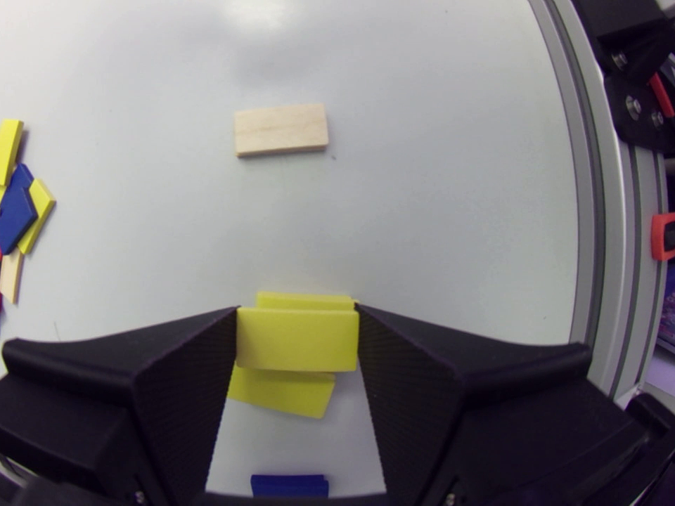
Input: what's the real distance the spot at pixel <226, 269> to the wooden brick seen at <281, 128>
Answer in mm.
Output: about 66 mm
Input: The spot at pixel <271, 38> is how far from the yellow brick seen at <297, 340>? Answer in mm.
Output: about 143 mm
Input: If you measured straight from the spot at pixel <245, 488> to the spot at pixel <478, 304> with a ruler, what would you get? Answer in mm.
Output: about 170 mm
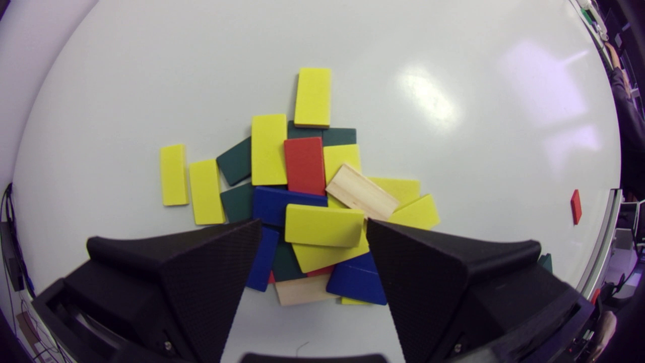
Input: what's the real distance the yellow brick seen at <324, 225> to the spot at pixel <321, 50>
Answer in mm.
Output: about 116 mm
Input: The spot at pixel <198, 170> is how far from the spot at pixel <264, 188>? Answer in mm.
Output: about 49 mm
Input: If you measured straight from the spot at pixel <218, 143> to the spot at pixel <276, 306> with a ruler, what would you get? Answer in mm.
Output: about 118 mm
